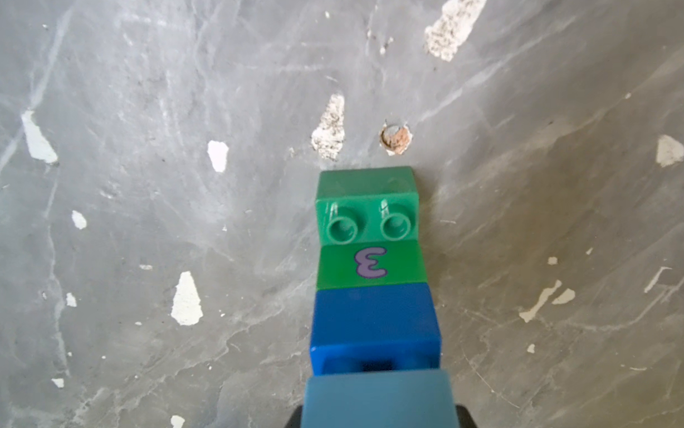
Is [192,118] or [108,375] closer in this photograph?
[192,118]

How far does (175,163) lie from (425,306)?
0.091 metres

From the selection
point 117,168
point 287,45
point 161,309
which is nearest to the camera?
point 287,45

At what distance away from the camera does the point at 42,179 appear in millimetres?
133

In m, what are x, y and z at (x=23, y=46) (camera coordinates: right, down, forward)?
(-0.088, -0.044, 0.113)

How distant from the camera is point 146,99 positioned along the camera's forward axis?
119 millimetres

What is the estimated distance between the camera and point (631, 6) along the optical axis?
0.100 m

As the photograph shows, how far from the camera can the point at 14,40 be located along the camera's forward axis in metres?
0.113

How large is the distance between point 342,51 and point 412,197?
1.76 inches

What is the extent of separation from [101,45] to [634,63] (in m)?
0.157

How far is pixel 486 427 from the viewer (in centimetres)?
19.5

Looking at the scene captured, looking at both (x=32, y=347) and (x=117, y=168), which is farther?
(x=32, y=347)

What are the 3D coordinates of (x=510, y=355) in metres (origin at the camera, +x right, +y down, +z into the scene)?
(0.079, 0.061, 0.169)

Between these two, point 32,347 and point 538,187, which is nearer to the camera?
point 538,187

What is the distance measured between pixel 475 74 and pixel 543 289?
0.295 ft

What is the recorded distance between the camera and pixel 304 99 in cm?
11.7

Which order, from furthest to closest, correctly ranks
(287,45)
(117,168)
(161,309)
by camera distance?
(161,309) > (117,168) > (287,45)

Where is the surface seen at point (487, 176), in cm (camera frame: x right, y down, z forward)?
(5.1, -1.2, 12.7)

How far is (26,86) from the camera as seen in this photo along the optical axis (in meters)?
0.118

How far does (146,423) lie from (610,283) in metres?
0.224

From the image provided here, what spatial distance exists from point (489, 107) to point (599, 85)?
0.113 ft

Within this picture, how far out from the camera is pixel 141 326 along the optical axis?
0.539 ft

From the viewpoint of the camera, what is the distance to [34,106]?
0.398ft
